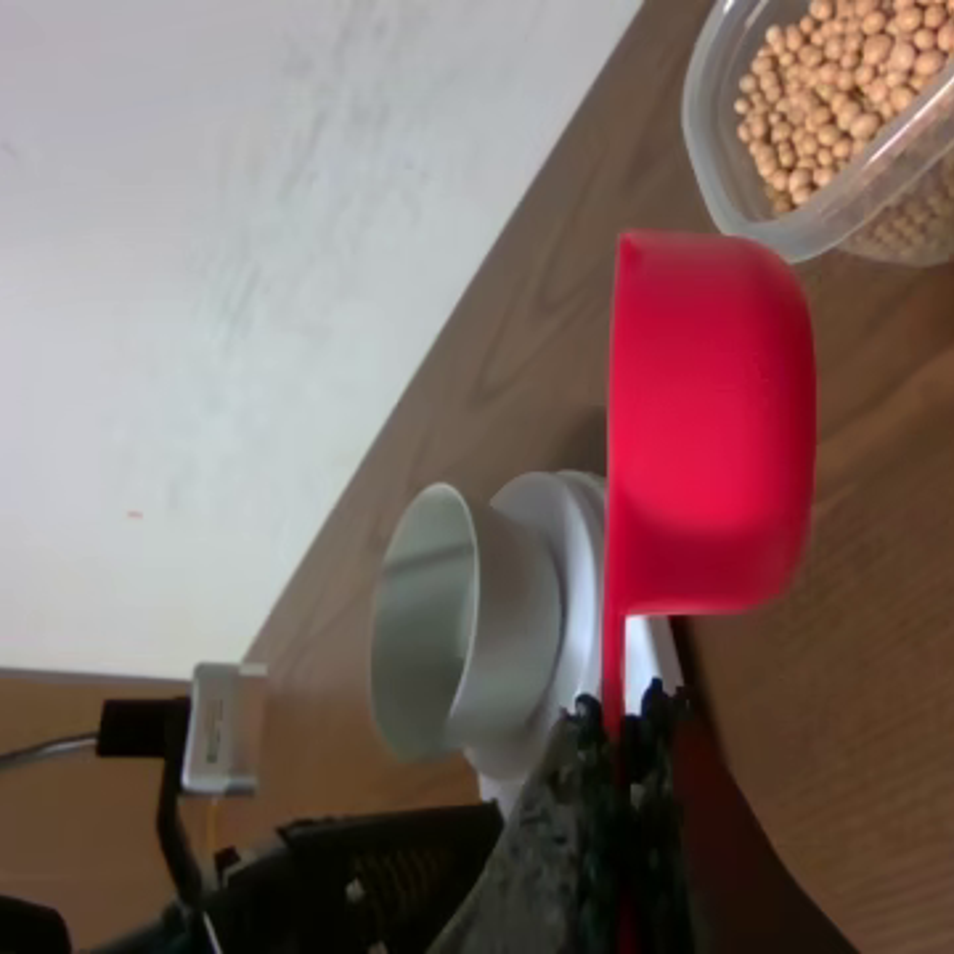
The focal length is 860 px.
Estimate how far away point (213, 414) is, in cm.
71.3
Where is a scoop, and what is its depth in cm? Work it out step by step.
Location: (711, 348)
Endpoints: (608, 480), (812, 485)
Size in the image = sqrt((812 - 608)**2 + (485 - 480)**2) = 204 px
Physical size ~ 2.5 cm
Distance from the camera = focal length * physical size / size in the image = 860 * 2.5 / 204 = 10.5 cm
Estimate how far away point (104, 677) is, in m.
1.040
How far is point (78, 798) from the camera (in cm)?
95.6
